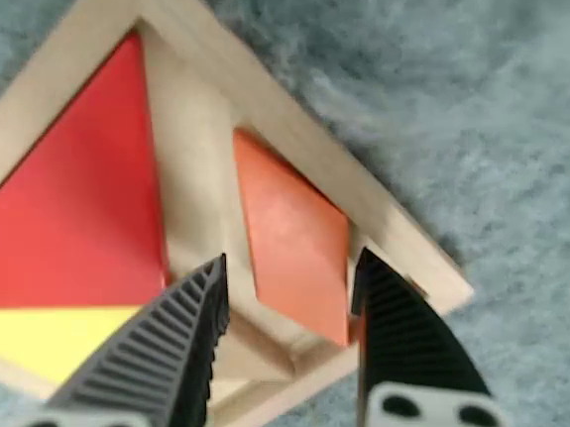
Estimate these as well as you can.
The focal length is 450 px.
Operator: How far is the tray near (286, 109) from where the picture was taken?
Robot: About 9.5 cm
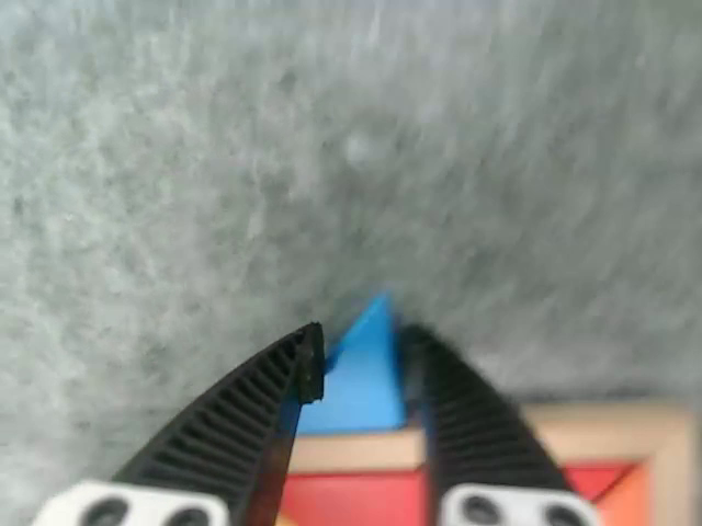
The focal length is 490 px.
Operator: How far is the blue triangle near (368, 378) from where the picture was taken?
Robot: About 12.1 cm
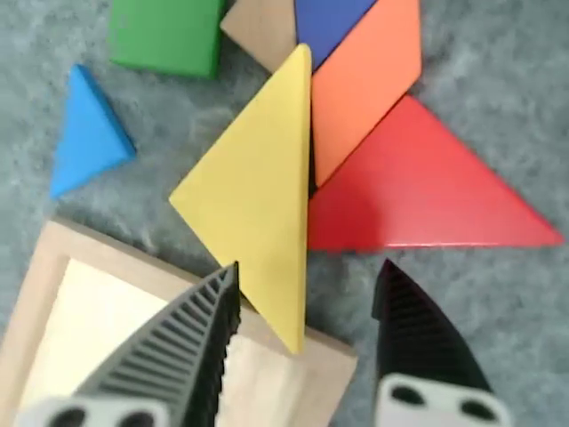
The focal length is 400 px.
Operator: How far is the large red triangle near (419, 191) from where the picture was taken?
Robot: About 13.0 cm
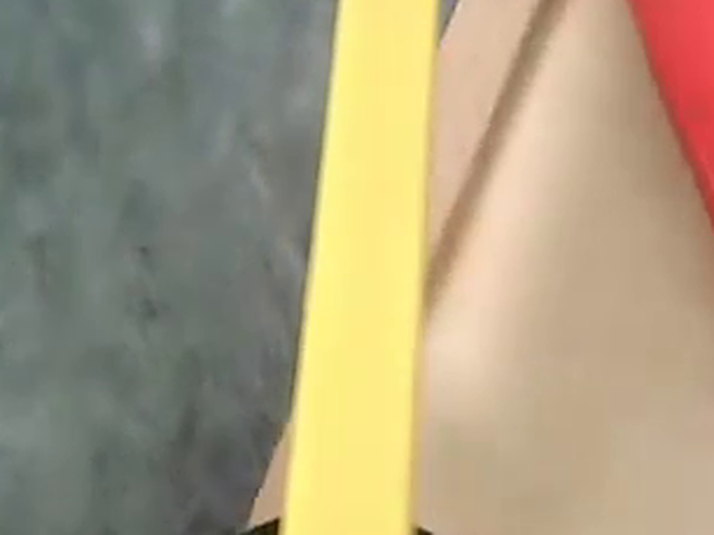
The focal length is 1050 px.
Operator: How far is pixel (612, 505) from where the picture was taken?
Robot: About 13.4 cm
